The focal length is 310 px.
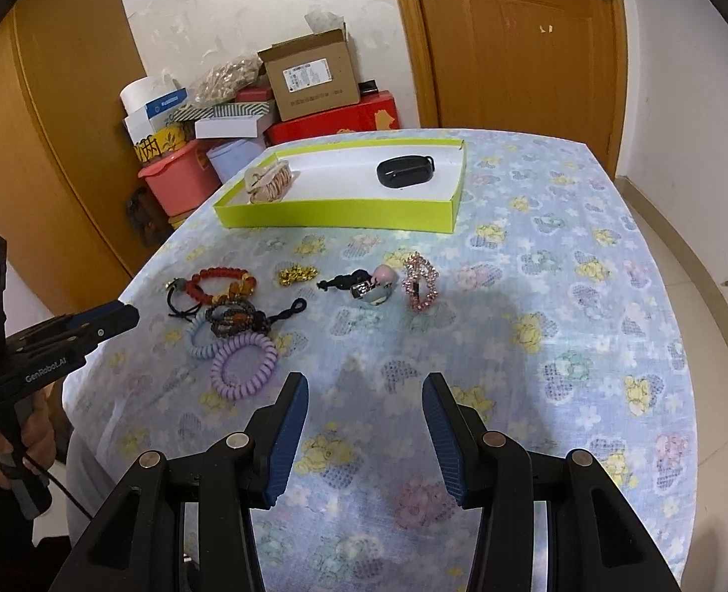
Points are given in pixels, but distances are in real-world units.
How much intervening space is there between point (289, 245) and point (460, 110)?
3.042 ft

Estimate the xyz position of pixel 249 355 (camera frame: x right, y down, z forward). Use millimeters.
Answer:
(-83, 43, 208)

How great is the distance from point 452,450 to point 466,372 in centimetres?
9.9

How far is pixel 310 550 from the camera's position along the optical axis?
0.114 m

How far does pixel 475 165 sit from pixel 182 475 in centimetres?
39.2

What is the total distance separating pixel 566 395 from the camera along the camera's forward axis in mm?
142

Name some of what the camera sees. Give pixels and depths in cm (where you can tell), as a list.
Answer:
- lime-green tray (335, 214): 28.0 cm
- purple coil tie (243, 366)
- red bead bracelet (221, 281)
- pink rhinestone clip (420, 281): 22.4 cm
- blue floral cloth (565, 294): 18.8 cm
- black band (405, 171)

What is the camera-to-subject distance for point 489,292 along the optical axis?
0.204 metres

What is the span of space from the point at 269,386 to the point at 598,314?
0.761 feet

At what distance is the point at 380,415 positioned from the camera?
0.163 meters

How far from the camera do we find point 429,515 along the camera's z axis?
11.9 centimetres

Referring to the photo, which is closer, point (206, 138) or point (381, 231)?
point (381, 231)

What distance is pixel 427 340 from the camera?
0.189 metres

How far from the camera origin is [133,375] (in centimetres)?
21.7

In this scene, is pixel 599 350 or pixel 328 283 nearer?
pixel 599 350

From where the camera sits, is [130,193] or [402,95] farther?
[402,95]

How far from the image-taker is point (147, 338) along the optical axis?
9.70 inches

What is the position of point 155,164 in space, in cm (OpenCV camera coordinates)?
(-64.8, -41.4, 73.3)
